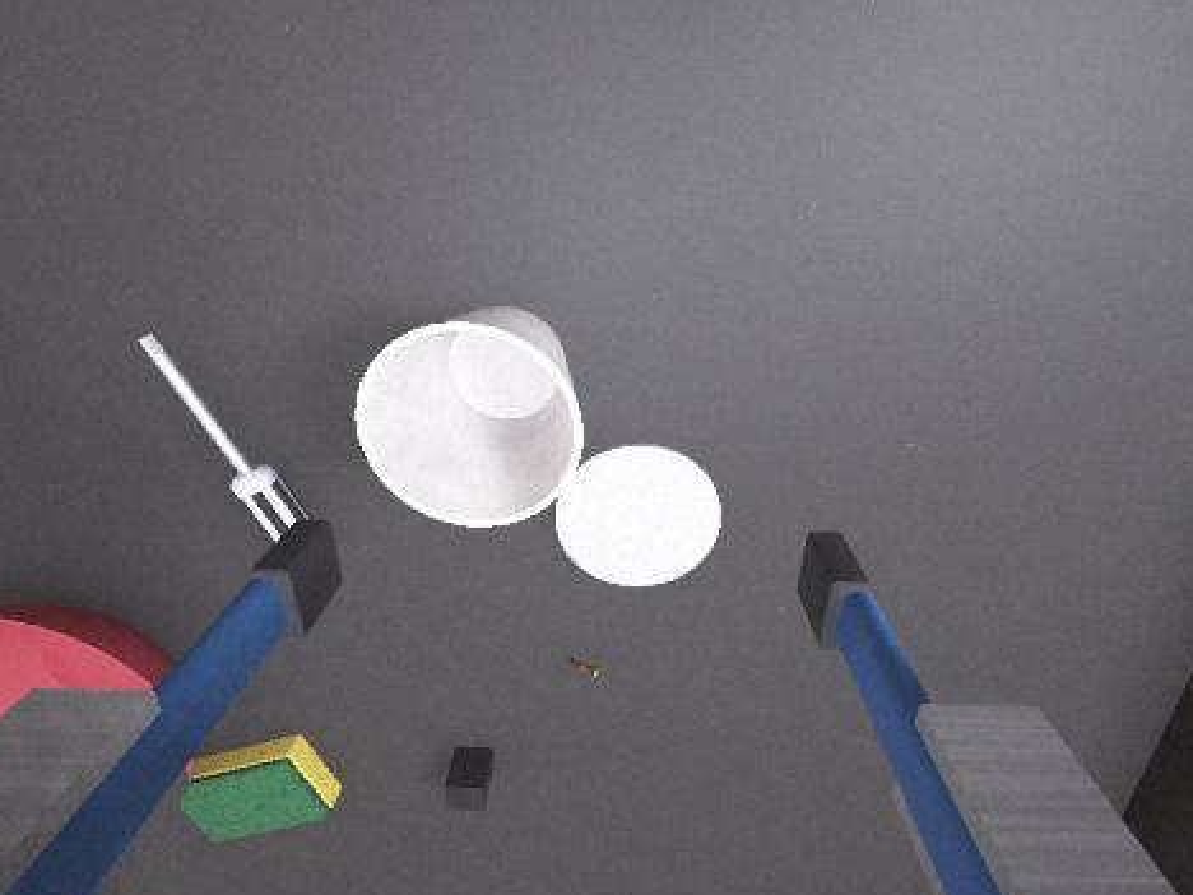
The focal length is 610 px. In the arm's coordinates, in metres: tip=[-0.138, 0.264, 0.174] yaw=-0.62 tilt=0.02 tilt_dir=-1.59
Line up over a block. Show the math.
Block: pixel (467, 778)
Where the gripper would land: (601, 308)
Offset right in the image ≈ -0.091 m
Offset up in the image ≈ -0.330 m
Image right, in the arm's axes = (cos(yaw), sin(yaw)) = (cos(-0.62), sin(-0.62)) = (0.814, -0.581)
Image up, in the arm's axes = (-sin(yaw), cos(yaw)) = (0.581, 0.814)
Move = offset right × image right + offset up × image up = -0.091 × (0.814, -0.581) + (-0.330) × (0.581, 0.814) = (-0.266, -0.216) m
Goal = tip + move = (-0.138, 0.264) + (-0.266, -0.216) = (-0.404, 0.048) m
Distance to move = √((-0.266)² + (-0.216)²) = 0.343 m
Lined up to begin with (within 0.02 m)? 0.343 ≥ 0.02, so no
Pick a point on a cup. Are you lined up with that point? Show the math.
Cup: pixel (472, 416)
Where the gripper would land: (601, 308)
Offset right in the image ≈ -0.068 m
Offset up in the image ≈ -0.057 m
Image right, in the arm's axes = (cos(yaw), sin(yaw)) = (cos(-0.62), sin(-0.62)) = (0.814, -0.581)
Image up, in the arm's axes = (-sin(yaw), cos(yaw)) = (0.581, 0.814)
Move = offset right × image right + offset up × image up = -0.068 × (0.814, -0.581) + (-0.057) × (0.581, 0.814) = (-0.088, -0.007) m
Goal = tip + move = (-0.138, 0.264) + (-0.088, -0.007) = (-0.226, 0.257) m
Distance to move = √((-0.088)² + (-0.007)²) = 0.088 m
Lined up (within 0.02 m)? 0.088 ≥ 0.02, so no
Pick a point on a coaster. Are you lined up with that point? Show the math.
Coaster: pixel (638, 513)
Where the gripper would land: (601, 308)
Offset right in the image ≈ 0.023 m
Offset up in the image ≈ -0.121 m
Image right, in the arm's axes = (cos(yaw), sin(yaw)) = (cos(-0.62), sin(-0.62)) = (0.814, -0.581)
Image up, in the arm's axes = (-sin(yaw), cos(yaw)) = (0.581, 0.814)
Move = offset right × image right + offset up × image up = 0.023 × (0.814, -0.581) + (-0.121) × (0.581, 0.814) = (-0.052, -0.112) m
Goal = tip + move = (-0.138, 0.264) + (-0.052, -0.112) = (-0.190, 0.152) m
Distance to move = √((-0.052)² + (-0.112)²) = 0.123 m
Lined up (within 0.02 m)? 0.123 ≥ 0.02, so no
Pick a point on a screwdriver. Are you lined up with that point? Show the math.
Screwdriver: pixel (253, 480)
Where the gripper would land: (601, 308)
Offset right in the image ≈ -0.186 m
Offset up in the image ≈ -0.094 m
Image right, in the arm's axes = (cos(yaw), sin(yaw)) = (cos(-0.62), sin(-0.62)) = (0.814, -0.581)
Image up, in the arm's axes = (-sin(yaw), cos(yaw)) = (0.581, 0.814)
Move = offset right × image right + offset up × image up = -0.186 × (0.814, -0.581) + (-0.094) × (0.581, 0.814) = (-0.206, 0.032) m
Goal = tip + move = (-0.138, 0.264) + (-0.206, 0.032) = (-0.344, 0.296) m
Distance to move = √((-0.206)² + 0.032²) = 0.208 m
Lined up (within 0.02 m)? 0.208 ≥ 0.02, so no
